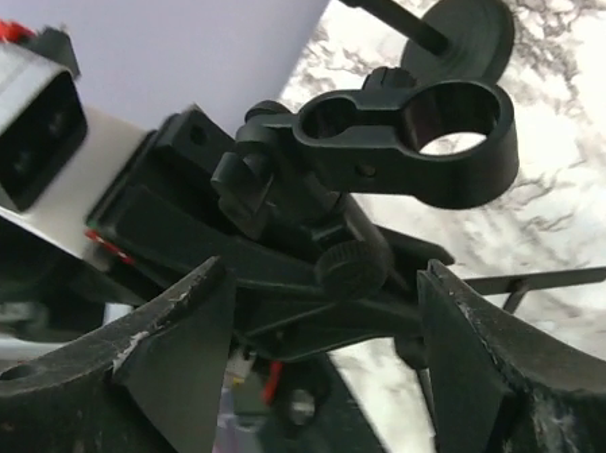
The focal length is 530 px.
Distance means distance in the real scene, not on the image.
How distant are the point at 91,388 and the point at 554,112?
1.141 feet

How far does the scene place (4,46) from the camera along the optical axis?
0.172 meters

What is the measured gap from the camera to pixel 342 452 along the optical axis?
43.3cm

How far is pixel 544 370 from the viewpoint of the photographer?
0.228ft

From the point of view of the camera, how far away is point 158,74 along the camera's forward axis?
0.645 meters

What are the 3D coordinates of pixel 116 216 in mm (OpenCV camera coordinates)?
(-64, -4, 187)

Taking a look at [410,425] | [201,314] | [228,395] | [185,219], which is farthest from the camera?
[228,395]

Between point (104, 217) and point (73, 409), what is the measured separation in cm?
13.5

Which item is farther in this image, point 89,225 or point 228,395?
point 228,395

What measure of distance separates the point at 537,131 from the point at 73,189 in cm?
29.1

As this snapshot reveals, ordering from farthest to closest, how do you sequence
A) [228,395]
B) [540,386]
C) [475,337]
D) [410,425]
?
[228,395]
[410,425]
[475,337]
[540,386]

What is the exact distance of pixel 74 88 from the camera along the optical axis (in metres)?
0.182

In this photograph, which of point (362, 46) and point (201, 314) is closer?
point (201, 314)

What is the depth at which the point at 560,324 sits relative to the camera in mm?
307

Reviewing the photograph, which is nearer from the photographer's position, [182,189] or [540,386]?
[540,386]

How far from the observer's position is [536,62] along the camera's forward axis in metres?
0.361

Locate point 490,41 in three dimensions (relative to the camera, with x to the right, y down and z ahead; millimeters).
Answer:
(141, -140, 381)

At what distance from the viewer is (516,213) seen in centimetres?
34.9

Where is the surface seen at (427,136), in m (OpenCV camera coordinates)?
(0.034, -0.024, 0.140)

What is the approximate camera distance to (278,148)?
0.145m

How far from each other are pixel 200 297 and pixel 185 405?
23mm

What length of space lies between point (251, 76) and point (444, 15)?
0.324 m

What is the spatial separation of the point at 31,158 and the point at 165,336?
0.367 ft
